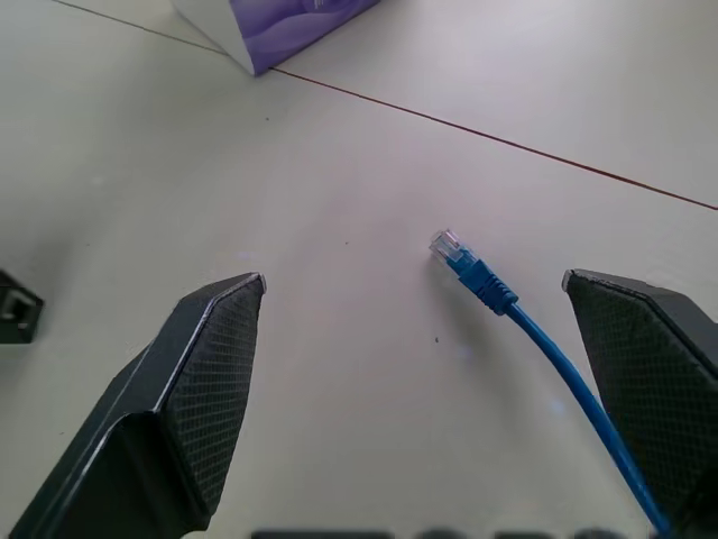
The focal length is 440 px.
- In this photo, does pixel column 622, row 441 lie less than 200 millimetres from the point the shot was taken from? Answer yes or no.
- yes
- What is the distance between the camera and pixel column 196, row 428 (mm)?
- about 64 millimetres
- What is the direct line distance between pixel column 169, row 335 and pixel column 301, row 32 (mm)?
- about 256 millimetres
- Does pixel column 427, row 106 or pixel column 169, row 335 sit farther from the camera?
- pixel column 427, row 106
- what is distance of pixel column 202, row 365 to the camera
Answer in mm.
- about 68 millimetres
